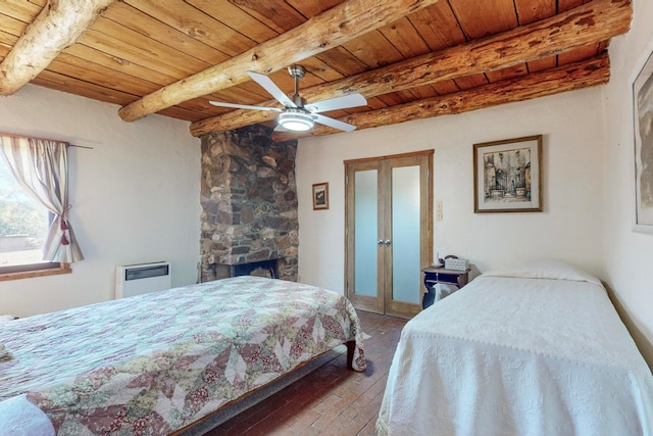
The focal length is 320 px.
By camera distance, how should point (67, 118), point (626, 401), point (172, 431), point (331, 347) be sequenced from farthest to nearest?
point (67, 118) > point (331, 347) > point (172, 431) > point (626, 401)

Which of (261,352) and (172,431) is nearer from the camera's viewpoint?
(172,431)

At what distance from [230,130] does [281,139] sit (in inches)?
34.0

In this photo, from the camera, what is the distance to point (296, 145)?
5.17m

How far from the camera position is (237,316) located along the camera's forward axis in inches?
84.0

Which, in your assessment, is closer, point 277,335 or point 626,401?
point 626,401

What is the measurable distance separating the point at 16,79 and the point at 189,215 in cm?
221

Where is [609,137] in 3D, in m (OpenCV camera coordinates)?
(2.39, -0.68, 2.67)

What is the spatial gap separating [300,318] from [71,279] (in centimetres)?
270

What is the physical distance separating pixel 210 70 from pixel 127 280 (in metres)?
2.51

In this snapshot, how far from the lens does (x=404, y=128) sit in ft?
13.4

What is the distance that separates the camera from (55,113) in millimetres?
3234

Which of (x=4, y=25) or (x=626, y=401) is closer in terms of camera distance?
(x=626, y=401)

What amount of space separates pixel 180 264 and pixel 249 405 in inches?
104

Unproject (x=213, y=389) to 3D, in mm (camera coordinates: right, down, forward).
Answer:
(-613, 933, 1724)

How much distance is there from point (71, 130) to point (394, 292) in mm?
4159

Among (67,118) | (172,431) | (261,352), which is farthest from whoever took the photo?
(67,118)

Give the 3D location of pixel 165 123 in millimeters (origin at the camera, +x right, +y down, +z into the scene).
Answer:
(-2098, -1239, 4137)

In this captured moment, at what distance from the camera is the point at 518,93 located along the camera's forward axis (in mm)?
3107

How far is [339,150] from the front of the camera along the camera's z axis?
4680 mm

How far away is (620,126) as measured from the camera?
2.26 m

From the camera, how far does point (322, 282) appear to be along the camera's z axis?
191 inches

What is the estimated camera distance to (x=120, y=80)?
2.99 meters
